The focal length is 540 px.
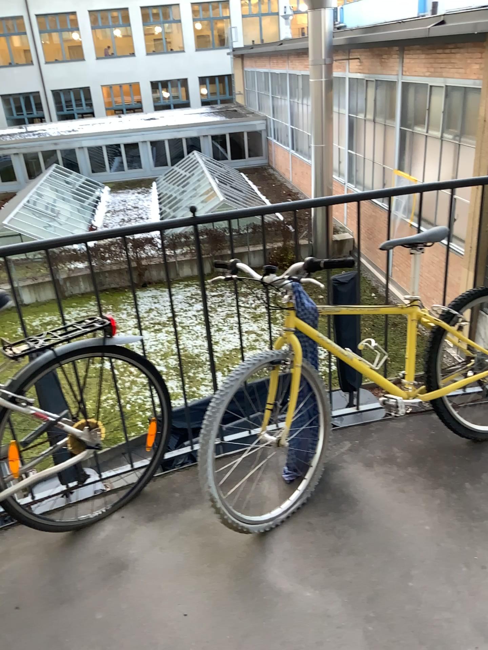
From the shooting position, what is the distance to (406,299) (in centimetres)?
218

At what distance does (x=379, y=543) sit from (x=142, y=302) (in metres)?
1.16

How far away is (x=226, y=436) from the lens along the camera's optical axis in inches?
85.9

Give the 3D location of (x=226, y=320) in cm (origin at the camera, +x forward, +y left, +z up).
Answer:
(208, 6, -1)

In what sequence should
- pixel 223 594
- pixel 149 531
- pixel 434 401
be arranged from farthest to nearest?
pixel 434 401 → pixel 149 531 → pixel 223 594

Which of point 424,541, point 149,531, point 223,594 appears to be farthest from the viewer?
point 149,531

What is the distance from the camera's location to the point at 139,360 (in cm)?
197

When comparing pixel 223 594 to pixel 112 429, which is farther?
pixel 112 429

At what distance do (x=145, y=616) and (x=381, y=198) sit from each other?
167 cm

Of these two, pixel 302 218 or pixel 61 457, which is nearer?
pixel 61 457

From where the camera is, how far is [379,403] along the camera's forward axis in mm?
2439

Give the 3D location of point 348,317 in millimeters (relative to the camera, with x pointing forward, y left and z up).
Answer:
(2205, -429, 2)

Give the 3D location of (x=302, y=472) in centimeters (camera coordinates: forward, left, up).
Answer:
(214, -24, -61)

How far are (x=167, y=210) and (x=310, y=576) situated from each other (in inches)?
52.0

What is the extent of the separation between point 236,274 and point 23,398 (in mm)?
828

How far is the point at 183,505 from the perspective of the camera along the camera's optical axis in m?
2.03

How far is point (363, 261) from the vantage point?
7.14 ft

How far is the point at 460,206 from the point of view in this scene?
2.13 metres

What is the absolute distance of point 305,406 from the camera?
2156mm

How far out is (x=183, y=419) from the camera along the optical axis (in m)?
2.20

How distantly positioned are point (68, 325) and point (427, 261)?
56.3 inches

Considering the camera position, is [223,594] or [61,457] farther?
[61,457]

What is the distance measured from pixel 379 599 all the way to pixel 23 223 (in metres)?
1.66
